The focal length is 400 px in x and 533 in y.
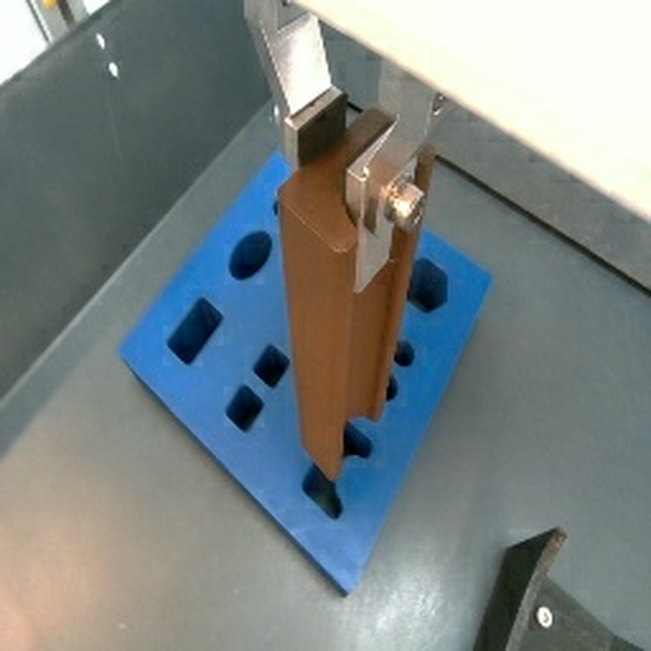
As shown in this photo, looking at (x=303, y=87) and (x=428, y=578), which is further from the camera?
(x=428, y=578)

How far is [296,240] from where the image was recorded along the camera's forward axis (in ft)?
0.416

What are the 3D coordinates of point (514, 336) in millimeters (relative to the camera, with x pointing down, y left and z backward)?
(8, -187, -376)

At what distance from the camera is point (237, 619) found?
0.291 meters

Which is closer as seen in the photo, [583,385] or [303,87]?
[303,87]

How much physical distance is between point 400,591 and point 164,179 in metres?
0.374

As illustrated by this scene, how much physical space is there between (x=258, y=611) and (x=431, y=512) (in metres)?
0.145

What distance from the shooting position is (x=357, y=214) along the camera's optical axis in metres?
0.117

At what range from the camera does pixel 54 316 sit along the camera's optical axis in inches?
14.76

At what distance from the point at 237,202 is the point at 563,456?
0.334 meters

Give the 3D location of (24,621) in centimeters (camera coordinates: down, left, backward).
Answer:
(16.5, 21.7, -29.1)

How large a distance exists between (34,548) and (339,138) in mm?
342

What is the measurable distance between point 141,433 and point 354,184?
0.302 meters

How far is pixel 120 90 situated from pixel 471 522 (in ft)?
1.371

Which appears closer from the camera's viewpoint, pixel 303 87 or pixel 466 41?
pixel 466 41

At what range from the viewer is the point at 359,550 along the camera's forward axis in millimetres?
262

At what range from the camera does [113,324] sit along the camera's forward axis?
0.386 meters

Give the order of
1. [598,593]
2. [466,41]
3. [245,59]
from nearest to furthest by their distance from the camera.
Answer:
[466,41], [598,593], [245,59]

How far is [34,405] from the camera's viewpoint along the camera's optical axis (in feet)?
1.168

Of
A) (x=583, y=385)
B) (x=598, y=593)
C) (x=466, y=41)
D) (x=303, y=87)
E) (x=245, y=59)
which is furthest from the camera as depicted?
(x=245, y=59)

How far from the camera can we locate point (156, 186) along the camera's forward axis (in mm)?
419

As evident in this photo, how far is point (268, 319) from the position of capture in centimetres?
32.8

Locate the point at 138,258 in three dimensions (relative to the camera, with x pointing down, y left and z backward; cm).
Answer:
(-5.3, 18.9, -41.6)
